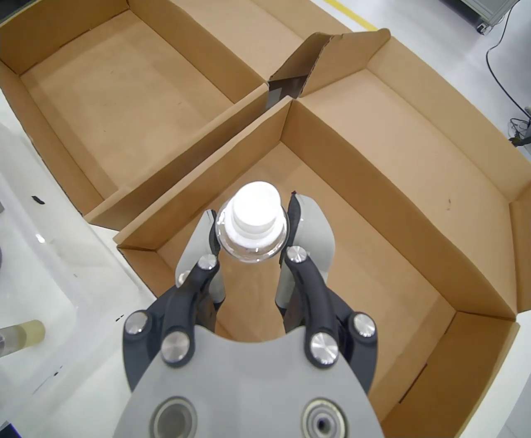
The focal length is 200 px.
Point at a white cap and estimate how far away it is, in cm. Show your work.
Pixel: (253, 213)
Endpoints: (254, 181), (254, 248)
Span in pixels = 248 − 181 = 67 px
Physical span ≈ 3.2 cm
Depth = focal length × physical span / span in pixels = 200 × 3.2 / 67 = 9.6 cm
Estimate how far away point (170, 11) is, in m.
0.231
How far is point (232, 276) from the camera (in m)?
0.216
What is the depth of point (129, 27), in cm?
28.9
